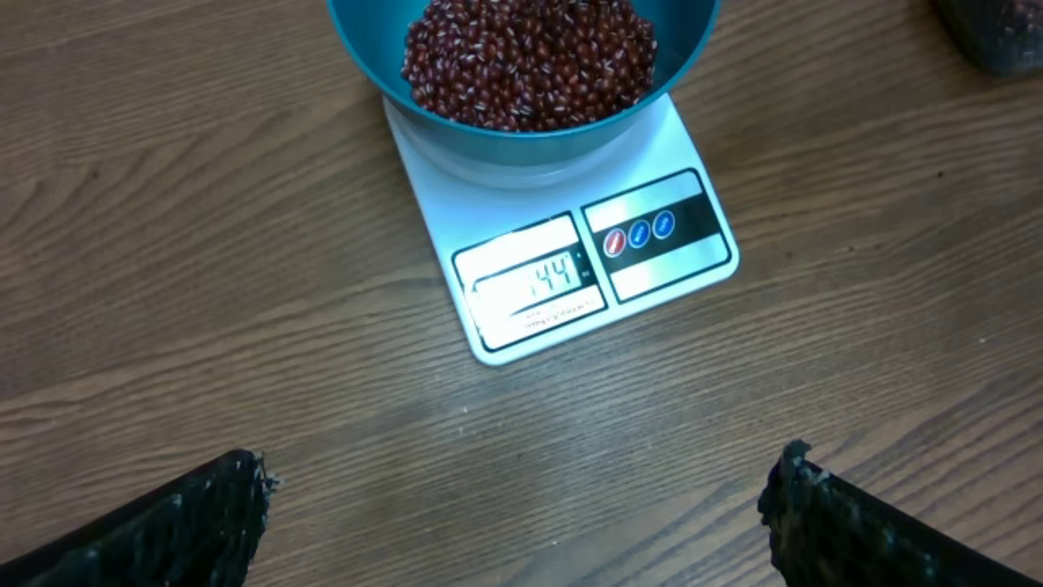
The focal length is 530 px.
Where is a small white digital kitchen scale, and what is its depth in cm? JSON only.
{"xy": [584, 238], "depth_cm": 28.1}
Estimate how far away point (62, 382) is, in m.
0.28
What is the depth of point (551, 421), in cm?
27.8
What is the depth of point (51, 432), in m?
0.27
